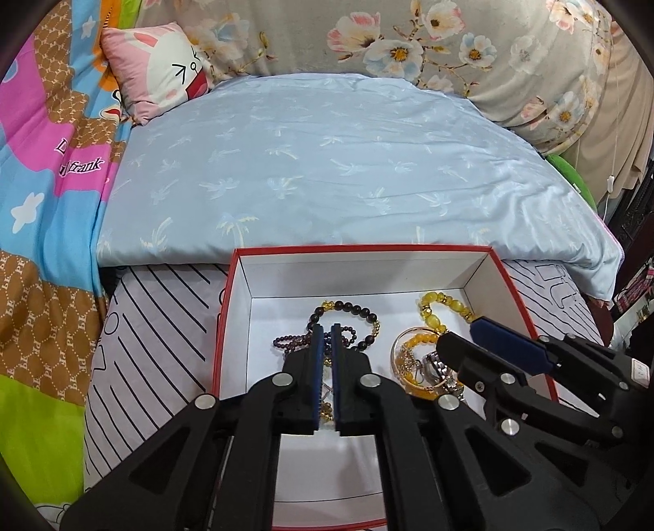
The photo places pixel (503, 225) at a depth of 274 mm.
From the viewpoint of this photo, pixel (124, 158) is 318 mm away.
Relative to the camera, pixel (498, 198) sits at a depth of 315 mm.
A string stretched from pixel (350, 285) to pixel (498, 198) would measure 293 mm.
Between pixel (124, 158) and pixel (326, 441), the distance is 520 mm.
